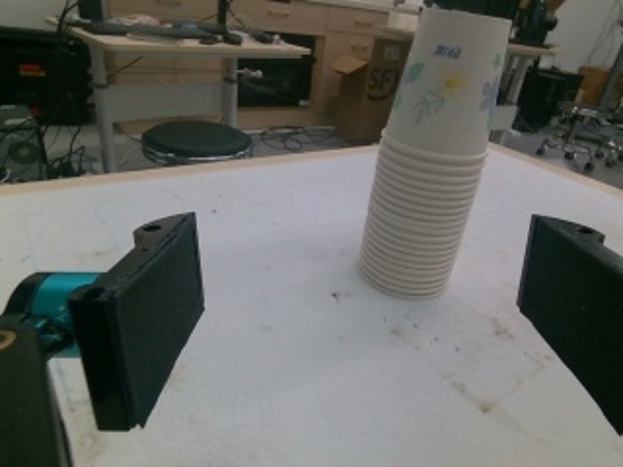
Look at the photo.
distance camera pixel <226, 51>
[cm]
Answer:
146cm.
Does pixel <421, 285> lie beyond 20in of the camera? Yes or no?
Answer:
No
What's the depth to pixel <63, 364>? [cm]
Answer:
Pixel <63, 364> sits about 23cm away.
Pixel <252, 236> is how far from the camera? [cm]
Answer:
36cm, roughly.
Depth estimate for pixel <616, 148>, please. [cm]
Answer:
333cm or so.
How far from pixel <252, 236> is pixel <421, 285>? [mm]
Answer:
Estimated: 146mm.
